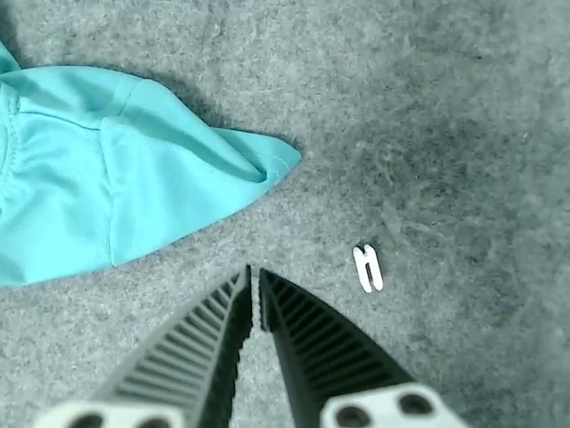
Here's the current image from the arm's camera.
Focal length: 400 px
the spot at <219, 239> camera depth	19.2 centimetres
the spot at <458, 117> camera depth	17.7 centimetres
the spot at <20, 209> camera depth	18.5 centimetres
the spot at <393, 378> camera depth	8.2 centimetres
the spot at <98, 40> camera depth	18.8 centimetres
the spot at <511, 150> camera depth	17.7 centimetres
the spot at <393, 378> → the spot at <458, 117> length	13.4 centimetres
est. distance the spot at <88, 63> to the spot at <20, 209>	7.4 centimetres
